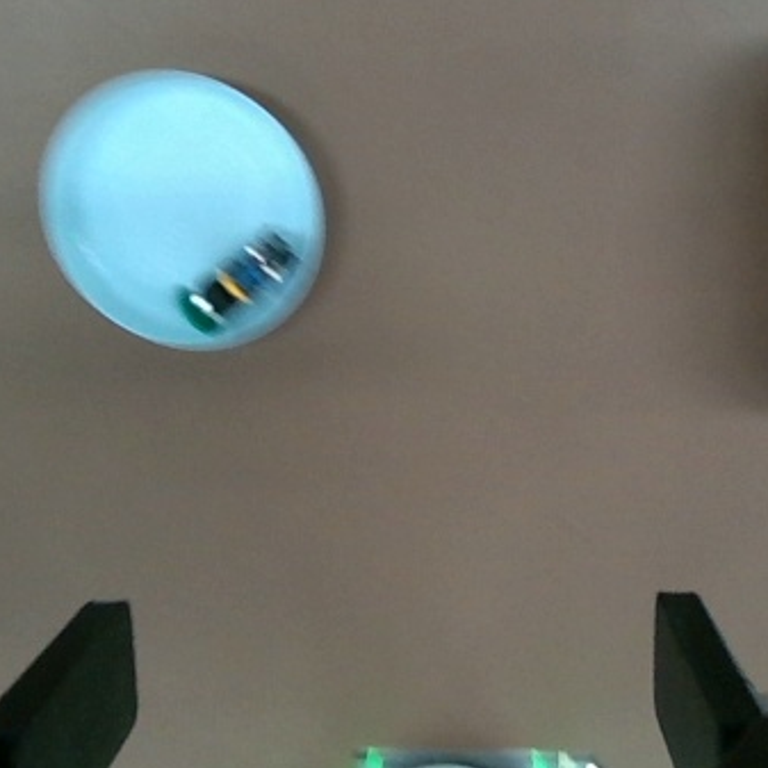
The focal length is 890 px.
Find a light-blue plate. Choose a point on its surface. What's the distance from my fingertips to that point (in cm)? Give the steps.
Where the fingertips would meet: at (400, 615), depth ≈ 16.4 cm
Light-blue plate: at (167, 169), depth ≈ 59.6 cm
Forward = object depth − fingertip depth = 59.6 − 16.4 = 43.2 cm
Right of the fingertips ≈ -18.5 cm
Down from the fingertips ≈ -13.8 cm
Total distance = √(forward² + right² + down²) = √(43.2² + (-18.5)² + (-13.8)²) = 49.0 cm
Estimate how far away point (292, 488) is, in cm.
65.5
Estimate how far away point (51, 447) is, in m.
0.66
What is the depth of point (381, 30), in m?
0.57
